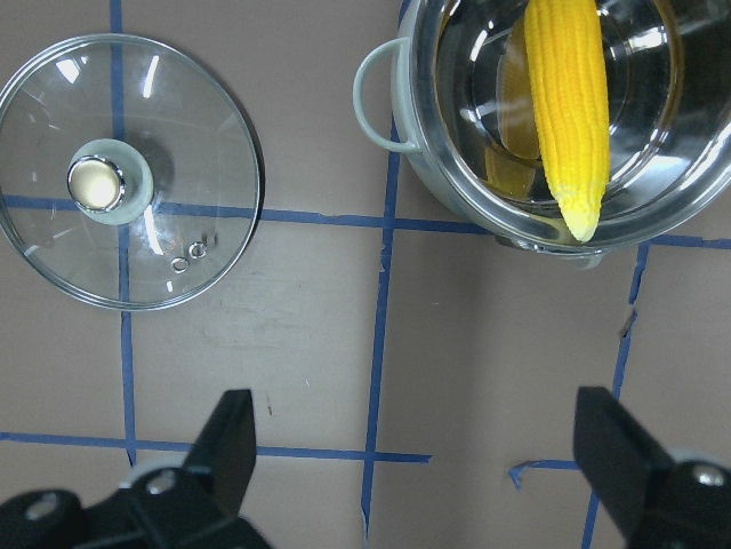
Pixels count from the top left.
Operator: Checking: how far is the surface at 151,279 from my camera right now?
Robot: The depth is 0.488 m.
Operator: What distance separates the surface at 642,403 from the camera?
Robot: About 0.528 m from the camera.
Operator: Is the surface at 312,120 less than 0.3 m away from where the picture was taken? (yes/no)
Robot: no
